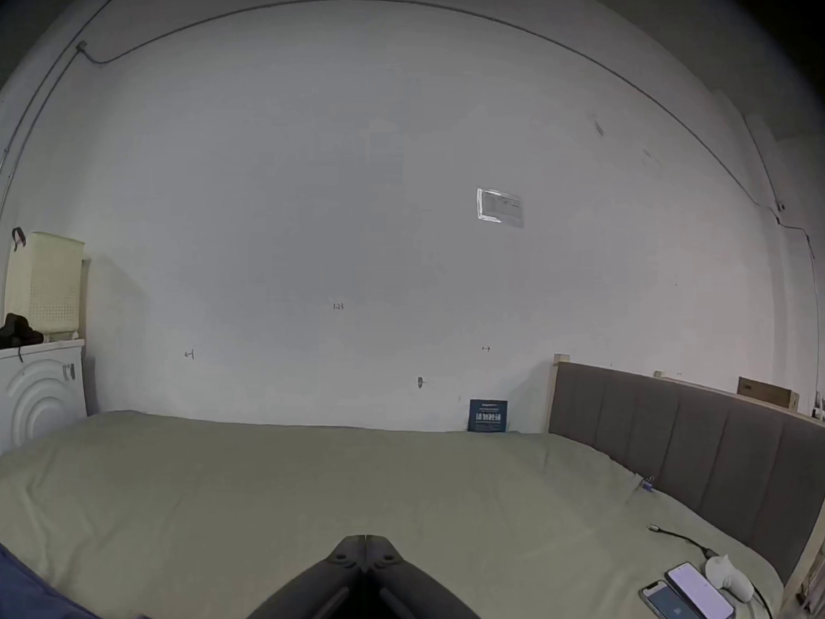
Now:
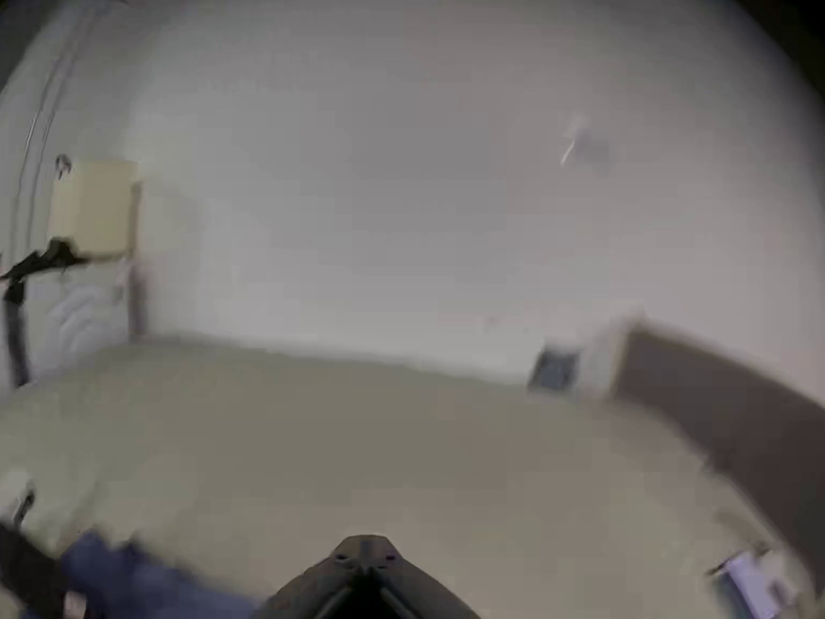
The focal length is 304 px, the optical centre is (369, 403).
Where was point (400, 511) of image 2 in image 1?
hidden
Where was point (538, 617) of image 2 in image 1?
out of view
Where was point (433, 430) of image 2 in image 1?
[369, 490]
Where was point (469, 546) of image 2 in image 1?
hidden
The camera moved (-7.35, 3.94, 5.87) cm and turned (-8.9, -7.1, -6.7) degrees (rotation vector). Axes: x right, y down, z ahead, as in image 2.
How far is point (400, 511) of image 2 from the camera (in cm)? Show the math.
In image 1: hidden, so can't triangulate
Depth by eye ~ 40.7 cm
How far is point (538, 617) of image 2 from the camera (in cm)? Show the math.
In image 1: out of view, so can't triangulate
Depth by eye ~ 24.8 cm
